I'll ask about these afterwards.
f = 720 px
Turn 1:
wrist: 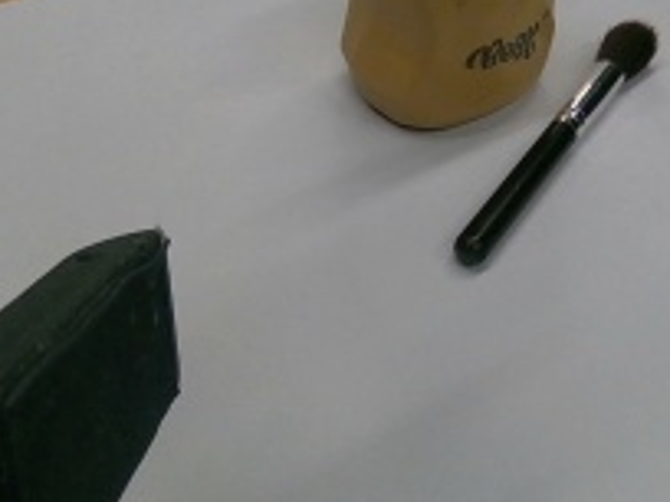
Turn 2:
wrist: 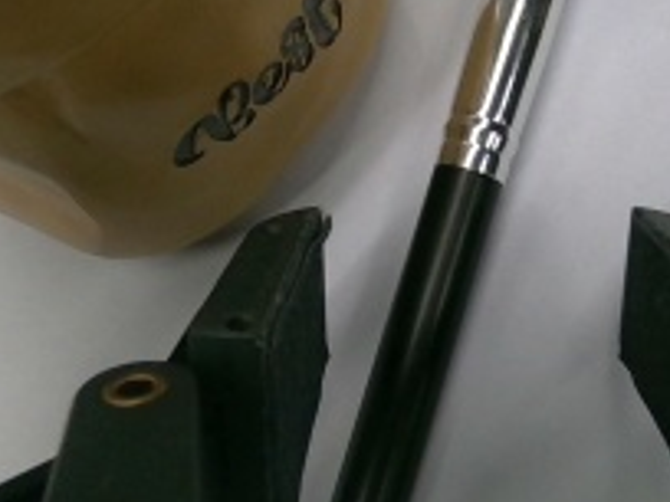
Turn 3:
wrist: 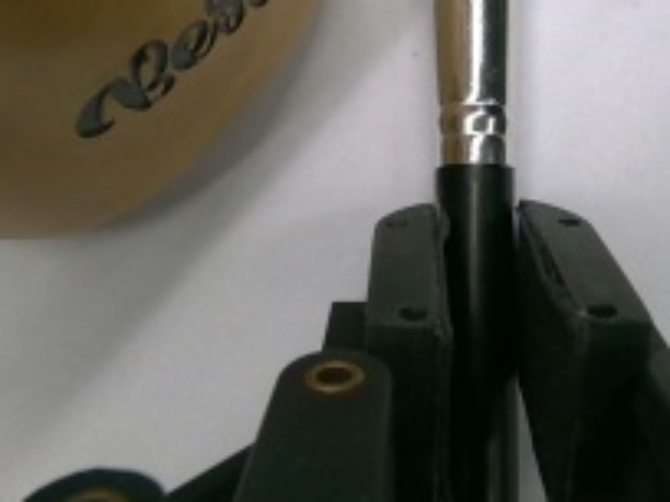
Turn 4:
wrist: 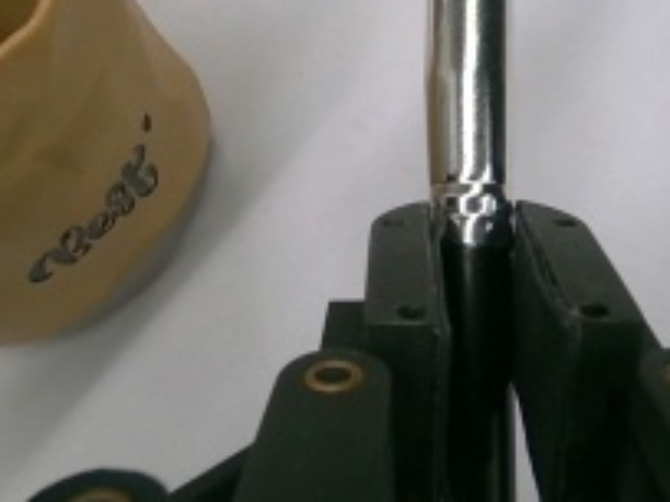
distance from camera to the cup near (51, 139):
12.3 cm
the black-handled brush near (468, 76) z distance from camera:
8.8 cm
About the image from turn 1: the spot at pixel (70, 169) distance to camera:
27.5 cm
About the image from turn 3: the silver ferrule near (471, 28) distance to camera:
9.4 cm
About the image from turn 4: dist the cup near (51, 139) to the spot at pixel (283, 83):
7.7 cm
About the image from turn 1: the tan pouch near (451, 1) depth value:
23.4 cm
